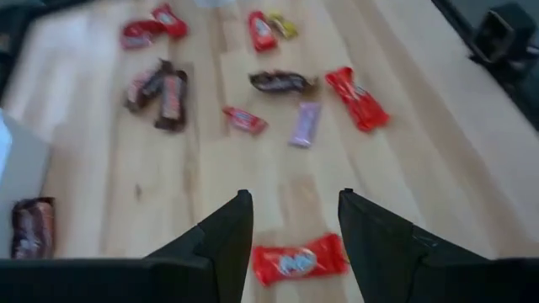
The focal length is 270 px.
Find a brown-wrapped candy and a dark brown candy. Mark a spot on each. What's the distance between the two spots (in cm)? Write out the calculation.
Brown-wrapped candy: pixel (278, 81), depth: about 34.6 cm
Dark brown candy: pixel (32, 213), depth: about 32.2 cm
Offset in the image plane: about 33.6 cm
Depth offset = 34.6 - 32.2 = 2.4 cm
Distance = sqrt(offset in the image plane^2 + depth offset^2) = sqrt(33.6^2 + 2.4^2) = 33.7 cm
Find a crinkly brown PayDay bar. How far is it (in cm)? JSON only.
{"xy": [171, 120], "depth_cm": 35.9}
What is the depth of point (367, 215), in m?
0.081
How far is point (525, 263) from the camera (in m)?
0.036
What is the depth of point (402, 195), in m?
0.274
